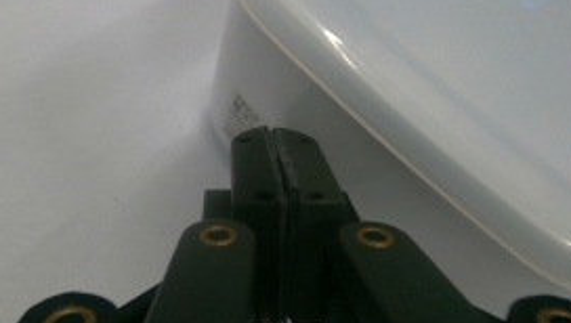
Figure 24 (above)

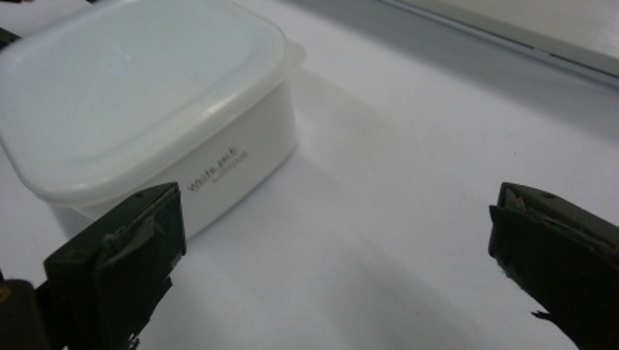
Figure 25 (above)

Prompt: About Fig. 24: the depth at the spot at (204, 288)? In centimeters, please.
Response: around 6.2 cm

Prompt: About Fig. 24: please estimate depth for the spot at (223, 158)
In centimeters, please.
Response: around 14.2 cm

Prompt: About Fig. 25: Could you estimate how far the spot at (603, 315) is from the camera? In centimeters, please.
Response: around 6.2 cm

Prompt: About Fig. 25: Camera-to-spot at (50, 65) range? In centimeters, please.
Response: around 14.3 cm

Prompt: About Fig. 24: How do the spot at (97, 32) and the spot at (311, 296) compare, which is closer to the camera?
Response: the spot at (311, 296)

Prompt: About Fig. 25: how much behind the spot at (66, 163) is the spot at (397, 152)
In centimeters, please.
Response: around 6.7 cm

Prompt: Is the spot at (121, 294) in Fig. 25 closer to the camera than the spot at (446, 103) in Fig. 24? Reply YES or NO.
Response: YES

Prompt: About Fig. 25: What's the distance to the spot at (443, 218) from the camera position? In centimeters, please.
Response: around 15.4 cm

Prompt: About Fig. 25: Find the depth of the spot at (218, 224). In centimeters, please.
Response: around 16.4 cm

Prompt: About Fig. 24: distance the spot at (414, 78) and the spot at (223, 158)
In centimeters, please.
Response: around 7.1 cm

